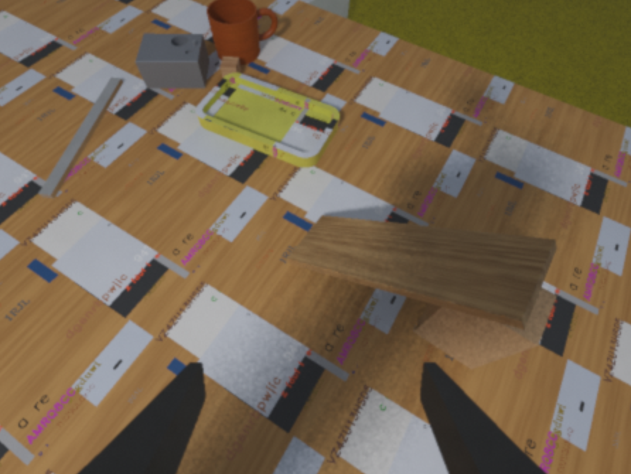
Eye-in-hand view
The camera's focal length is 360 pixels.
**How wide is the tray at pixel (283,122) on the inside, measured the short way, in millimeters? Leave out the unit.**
85

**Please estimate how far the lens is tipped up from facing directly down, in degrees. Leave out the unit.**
28

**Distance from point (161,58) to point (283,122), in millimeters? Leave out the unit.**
192

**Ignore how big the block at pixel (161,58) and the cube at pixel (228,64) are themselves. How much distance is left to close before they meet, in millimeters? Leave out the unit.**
25

